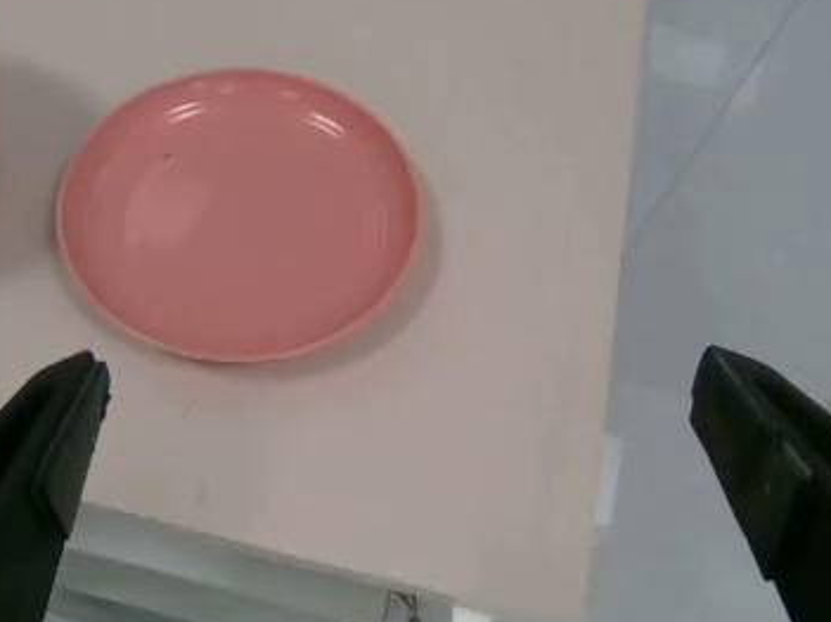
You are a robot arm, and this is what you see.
width (the pink plate) (centimetres): 17
the pink plate range from camera (centimetres): 38
